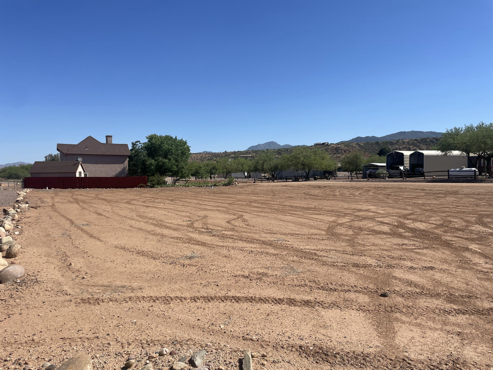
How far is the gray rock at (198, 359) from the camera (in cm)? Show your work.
Endpoints: (197, 351), (197, 367)
Actual size ≈ 12.7 cm
Apparent size = 367 − 351 = 16 px
Focal length ≈ 370 px
Distance from the camera = focal length × actual size ÷ apparent size = 370 × 12.7 ÷ 16 = 293.7 cm
